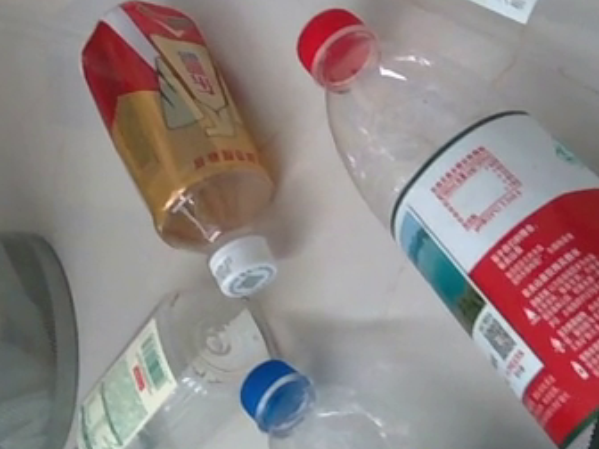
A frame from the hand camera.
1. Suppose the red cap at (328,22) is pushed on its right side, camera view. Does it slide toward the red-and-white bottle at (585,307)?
No
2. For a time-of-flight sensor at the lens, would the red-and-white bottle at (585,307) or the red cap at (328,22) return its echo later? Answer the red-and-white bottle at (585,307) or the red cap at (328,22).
The red cap
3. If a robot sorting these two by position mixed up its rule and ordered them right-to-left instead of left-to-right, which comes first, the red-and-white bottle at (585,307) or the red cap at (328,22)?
The red-and-white bottle
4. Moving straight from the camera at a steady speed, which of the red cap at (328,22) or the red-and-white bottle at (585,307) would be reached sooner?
The red-and-white bottle
